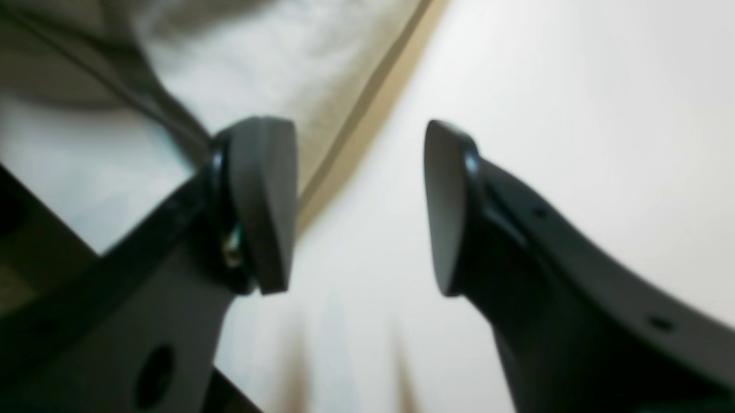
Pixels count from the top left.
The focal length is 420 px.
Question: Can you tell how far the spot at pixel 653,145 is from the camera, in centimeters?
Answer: Somewhere near 20.5cm.

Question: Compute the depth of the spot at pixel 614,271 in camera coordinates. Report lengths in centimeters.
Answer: The camera is 6.6cm from the spot at pixel 614,271.

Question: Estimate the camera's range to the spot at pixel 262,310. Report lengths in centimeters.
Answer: I'd say 19.3cm.

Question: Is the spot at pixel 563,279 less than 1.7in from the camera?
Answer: No.

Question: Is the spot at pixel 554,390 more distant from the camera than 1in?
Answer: Yes.

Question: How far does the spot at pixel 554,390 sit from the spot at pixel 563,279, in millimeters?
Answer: About 20mm, straight-line.

